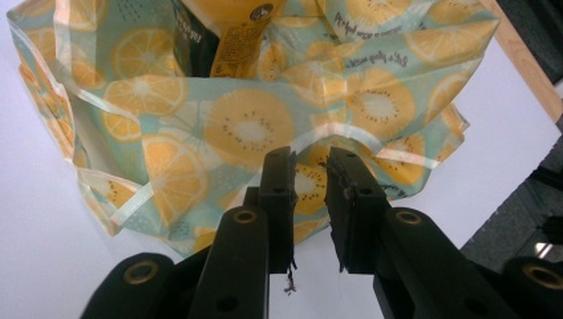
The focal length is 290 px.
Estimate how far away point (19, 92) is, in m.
0.19
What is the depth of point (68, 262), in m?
0.18
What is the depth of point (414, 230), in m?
0.07
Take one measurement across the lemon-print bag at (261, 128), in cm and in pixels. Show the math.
Actual span ≈ 28.3 cm
Edge pixels: (49, 128), (465, 128)
Apparent span = 465 - 49 = 416 px
